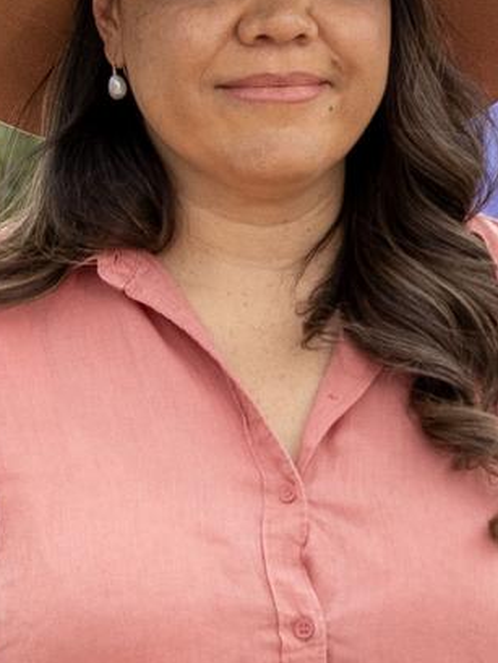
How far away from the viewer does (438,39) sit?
514cm

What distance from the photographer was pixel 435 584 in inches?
172

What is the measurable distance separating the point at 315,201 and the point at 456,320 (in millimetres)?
273

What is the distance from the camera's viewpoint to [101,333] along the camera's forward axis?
4649 millimetres

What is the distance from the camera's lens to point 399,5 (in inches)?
200

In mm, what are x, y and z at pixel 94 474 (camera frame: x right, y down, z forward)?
(-145, 134, 4404)

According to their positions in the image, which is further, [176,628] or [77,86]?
[77,86]

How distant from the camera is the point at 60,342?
182 inches

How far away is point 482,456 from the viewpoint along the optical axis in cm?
448

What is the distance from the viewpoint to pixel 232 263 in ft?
16.0

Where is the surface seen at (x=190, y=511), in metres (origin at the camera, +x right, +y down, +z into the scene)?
(-0.05, 0.17, 4.37)

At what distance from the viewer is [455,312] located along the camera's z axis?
15.6ft

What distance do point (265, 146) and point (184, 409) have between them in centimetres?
28

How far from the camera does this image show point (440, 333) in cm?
470

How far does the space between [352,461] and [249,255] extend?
1.34 feet

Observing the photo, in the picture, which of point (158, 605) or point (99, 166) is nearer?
point (158, 605)

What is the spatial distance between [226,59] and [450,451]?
17.6 inches

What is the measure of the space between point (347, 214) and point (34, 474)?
0.74 meters

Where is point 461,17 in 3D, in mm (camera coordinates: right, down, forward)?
(244, -361, 5356)

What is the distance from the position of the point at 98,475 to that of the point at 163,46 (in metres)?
0.51
